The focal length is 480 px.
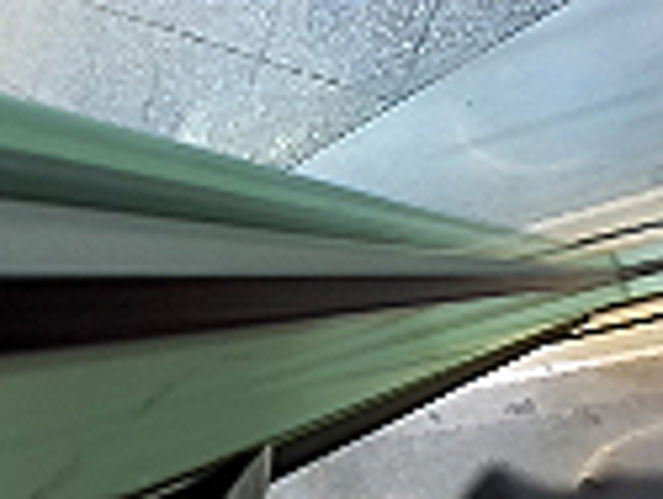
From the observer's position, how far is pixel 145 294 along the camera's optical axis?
147 mm

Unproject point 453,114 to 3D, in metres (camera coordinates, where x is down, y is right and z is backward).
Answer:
(-0.288, 0.260, -1.007)

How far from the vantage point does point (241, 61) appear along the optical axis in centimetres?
126.6

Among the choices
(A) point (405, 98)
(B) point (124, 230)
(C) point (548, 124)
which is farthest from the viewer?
(A) point (405, 98)

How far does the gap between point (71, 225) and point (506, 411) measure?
99.9cm

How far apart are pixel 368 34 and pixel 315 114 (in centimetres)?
22.8

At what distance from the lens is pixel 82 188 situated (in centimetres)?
16.2

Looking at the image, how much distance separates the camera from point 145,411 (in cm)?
15.7

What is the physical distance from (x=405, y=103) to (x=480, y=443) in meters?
0.764

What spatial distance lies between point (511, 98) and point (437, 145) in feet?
0.578

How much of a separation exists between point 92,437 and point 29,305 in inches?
1.85

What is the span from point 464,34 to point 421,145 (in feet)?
0.790

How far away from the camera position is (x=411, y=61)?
1047 millimetres

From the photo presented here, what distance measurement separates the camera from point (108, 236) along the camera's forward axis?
0.152 meters

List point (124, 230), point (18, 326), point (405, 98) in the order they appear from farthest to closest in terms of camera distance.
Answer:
point (405, 98) > point (124, 230) > point (18, 326)

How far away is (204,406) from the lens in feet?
0.567

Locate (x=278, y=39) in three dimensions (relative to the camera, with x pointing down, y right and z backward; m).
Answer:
(-0.516, -0.129, -1.184)

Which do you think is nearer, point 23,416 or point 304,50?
point 23,416

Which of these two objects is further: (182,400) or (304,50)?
(304,50)

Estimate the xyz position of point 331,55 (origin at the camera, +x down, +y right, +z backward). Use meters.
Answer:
(-0.457, 0.001, -1.130)

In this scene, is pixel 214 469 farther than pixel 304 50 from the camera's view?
No

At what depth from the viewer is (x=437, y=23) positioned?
0.991 meters

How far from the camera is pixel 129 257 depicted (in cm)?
15.0
